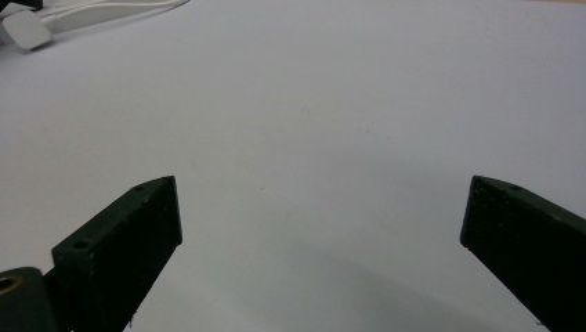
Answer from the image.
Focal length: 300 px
**Check whether pixel (549, 223) lies at a greater depth than the plug seen at (24, 32). Yes or no?**
No

**Guess how far pixel (411, 166) is from the lens. Use cm. Leave out the unit.**
17.7

**Say the depth of pixel (386, 209). Use cm. Leave out the unit.**
16.0

**Nearer to camera: pixel (212, 18), or pixel (407, 154)?**
pixel (407, 154)

